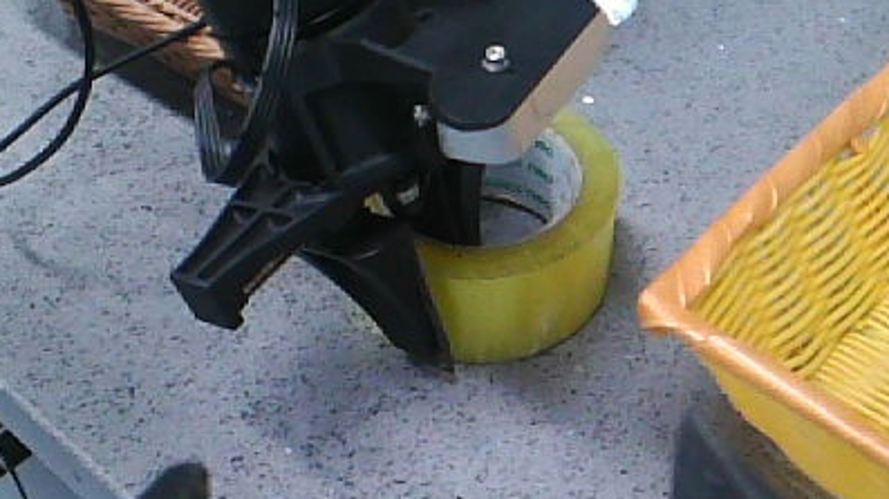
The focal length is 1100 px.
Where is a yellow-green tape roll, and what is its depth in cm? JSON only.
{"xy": [513, 298], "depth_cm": 39.0}
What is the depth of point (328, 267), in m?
0.38
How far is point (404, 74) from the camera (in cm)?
30.5
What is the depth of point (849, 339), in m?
0.41
